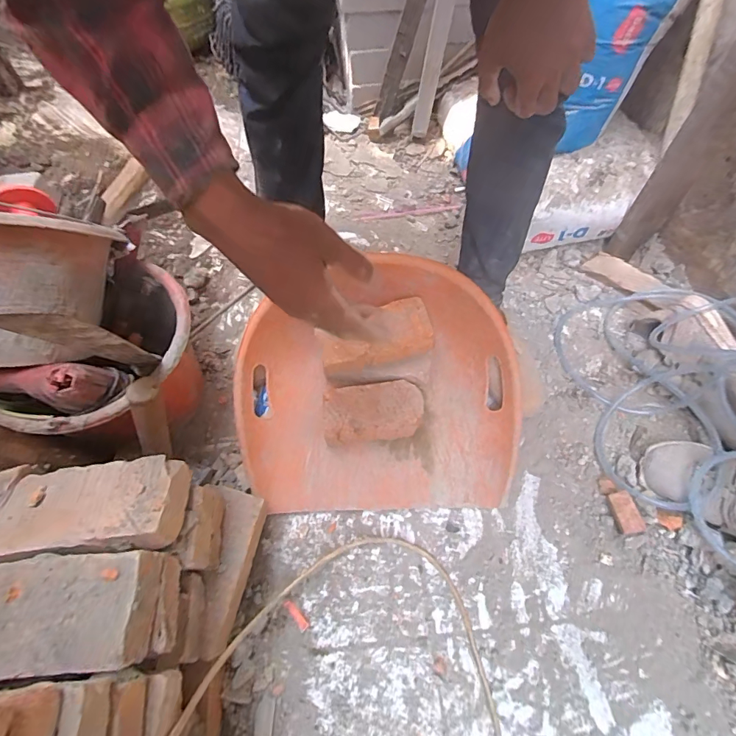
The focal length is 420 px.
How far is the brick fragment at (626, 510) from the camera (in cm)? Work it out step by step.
Edges: (617, 491), (635, 535)
Physical size ~ 6.8 cm
Apparent size = sqrt((635 - 617)**2 + (535 - 491)**2) = 48 px
Distance = focal length * physical size / apparent size = 420 * 6.8 / 48 = 59.5 cm
